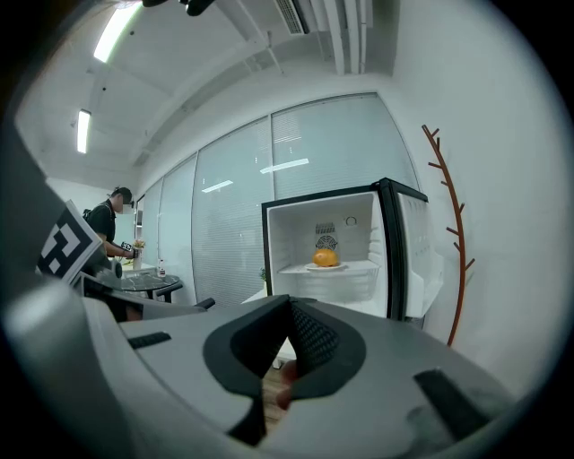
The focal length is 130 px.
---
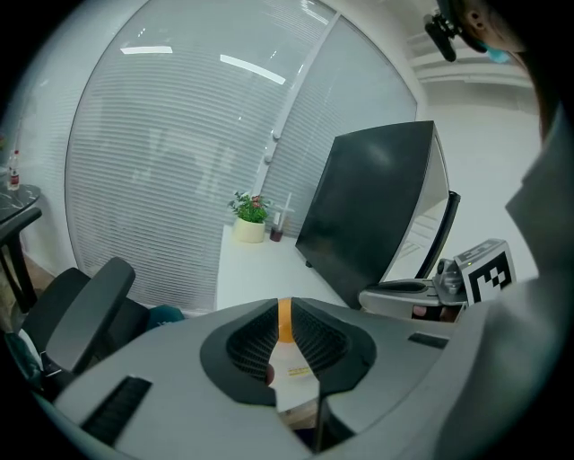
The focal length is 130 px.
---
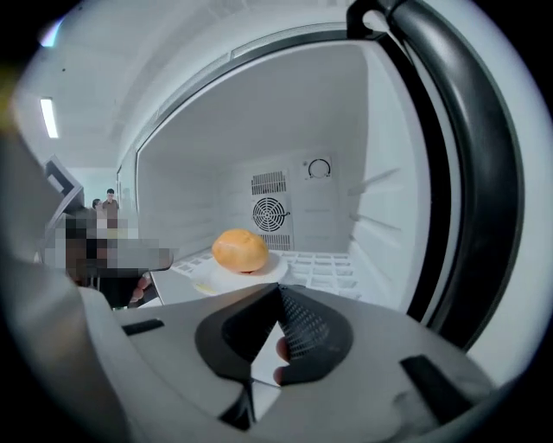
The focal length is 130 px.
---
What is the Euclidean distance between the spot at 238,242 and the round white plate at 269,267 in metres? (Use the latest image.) approx. 0.07 m
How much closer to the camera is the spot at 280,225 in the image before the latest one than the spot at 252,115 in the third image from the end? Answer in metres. 0.65 m
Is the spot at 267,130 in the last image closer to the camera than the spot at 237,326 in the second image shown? no
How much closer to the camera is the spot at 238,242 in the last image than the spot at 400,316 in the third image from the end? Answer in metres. 0.10 m
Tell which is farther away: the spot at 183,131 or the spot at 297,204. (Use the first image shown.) the spot at 183,131
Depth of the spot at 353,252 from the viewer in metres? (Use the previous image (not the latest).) approx. 0.30 m
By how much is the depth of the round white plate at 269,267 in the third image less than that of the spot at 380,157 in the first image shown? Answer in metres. 0.60 m
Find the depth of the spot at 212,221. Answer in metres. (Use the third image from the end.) approx. 1.26 m
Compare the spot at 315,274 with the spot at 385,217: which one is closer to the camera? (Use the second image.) the spot at 385,217
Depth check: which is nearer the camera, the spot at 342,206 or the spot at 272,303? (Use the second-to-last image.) the spot at 272,303
